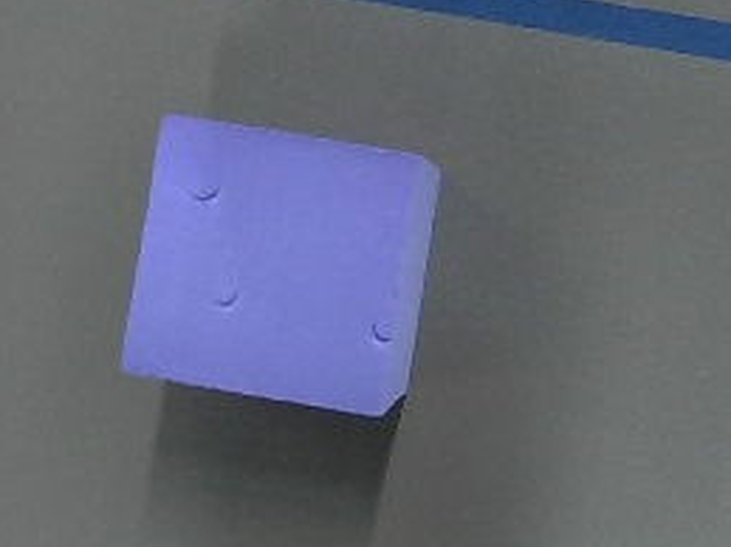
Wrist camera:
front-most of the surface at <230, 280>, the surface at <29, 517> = The surface at <230, 280>.
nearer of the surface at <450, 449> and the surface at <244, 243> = The surface at <244, 243>.
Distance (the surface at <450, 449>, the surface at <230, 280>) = 8.9 centimetres.
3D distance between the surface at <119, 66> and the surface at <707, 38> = 16.0 centimetres.
